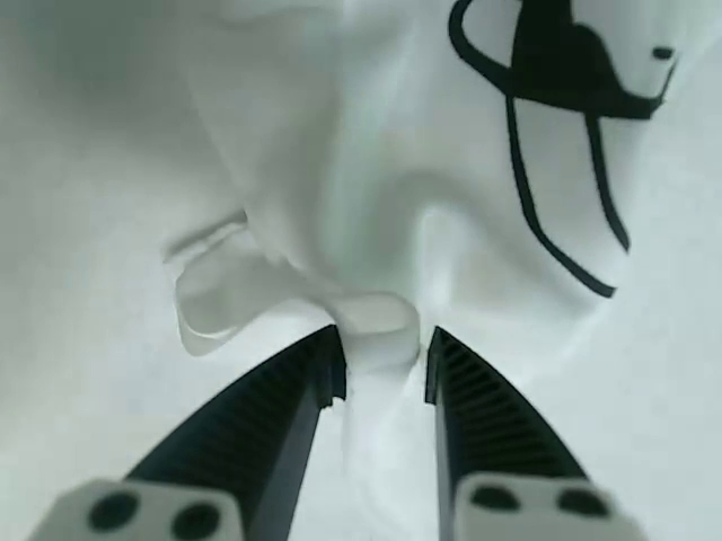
Q1. The point at (257, 375) is how far from the camera (centimetres)? Return JSON.
A1. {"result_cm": 11.1}

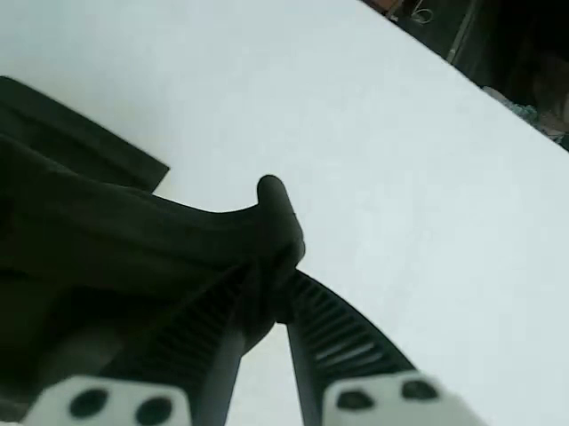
Q2. The point at (224, 184) is how far from the camera (centimetres)? Return JSON.
A2. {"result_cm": 26.0}

